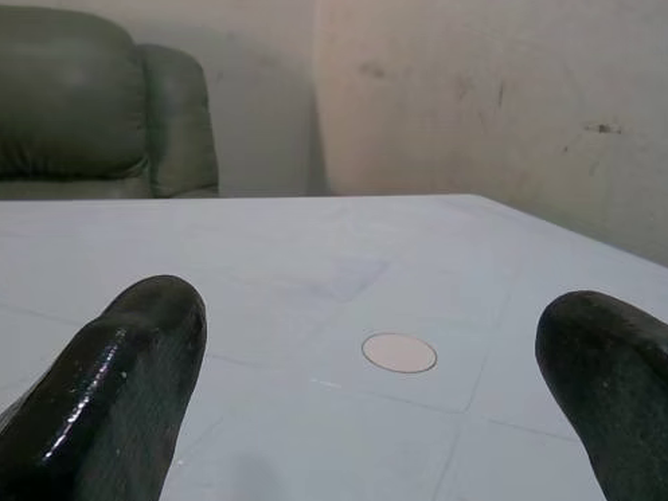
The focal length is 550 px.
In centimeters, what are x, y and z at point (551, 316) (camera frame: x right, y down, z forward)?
(3.9, 1.2, 9.7)

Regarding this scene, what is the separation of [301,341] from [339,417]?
87 mm

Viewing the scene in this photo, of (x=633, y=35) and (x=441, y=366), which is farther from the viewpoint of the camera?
(x=633, y=35)

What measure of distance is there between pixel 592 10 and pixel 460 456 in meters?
0.860

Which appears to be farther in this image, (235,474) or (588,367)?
(235,474)

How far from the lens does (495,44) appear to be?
3.491 ft

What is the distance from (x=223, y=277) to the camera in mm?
476

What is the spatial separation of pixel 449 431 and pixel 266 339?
0.464ft

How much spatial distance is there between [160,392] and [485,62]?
113.2 centimetres

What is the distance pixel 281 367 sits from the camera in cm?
34.3

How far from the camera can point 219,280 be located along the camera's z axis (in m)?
0.471

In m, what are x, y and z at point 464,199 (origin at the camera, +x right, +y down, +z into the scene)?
(0.203, -0.078, 0.853)

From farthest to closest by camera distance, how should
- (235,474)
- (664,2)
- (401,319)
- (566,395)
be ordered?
(664,2) → (401,319) → (235,474) → (566,395)

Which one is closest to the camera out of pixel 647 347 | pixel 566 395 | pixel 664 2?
pixel 647 347

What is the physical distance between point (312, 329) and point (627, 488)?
32.6 centimetres

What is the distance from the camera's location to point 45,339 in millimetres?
350

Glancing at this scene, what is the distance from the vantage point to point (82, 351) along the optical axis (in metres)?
0.070

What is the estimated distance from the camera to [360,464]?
264 mm

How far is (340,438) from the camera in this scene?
0.281 m

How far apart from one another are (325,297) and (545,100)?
710mm

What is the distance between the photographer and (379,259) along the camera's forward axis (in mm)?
562

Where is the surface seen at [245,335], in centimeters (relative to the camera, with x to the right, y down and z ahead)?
(-6.1, 5.9, 37.8)

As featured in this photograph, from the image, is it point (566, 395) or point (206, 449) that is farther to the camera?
point (206, 449)
